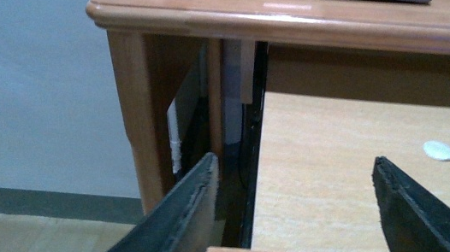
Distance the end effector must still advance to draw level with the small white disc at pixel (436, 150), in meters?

The small white disc at pixel (436, 150): 0.145 meters.

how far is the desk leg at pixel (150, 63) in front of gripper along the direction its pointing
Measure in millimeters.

Around 251 millimeters forward.

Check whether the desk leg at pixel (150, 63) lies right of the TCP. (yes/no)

No.

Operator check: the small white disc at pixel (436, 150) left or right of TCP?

Right, as far as I can tell.

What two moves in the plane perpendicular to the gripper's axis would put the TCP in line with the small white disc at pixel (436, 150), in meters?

You'd move 0.135 meters right and 0.111 meters down.

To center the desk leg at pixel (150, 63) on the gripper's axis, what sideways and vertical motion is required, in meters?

The gripper should go 0.127 meters left and 0.080 meters down.

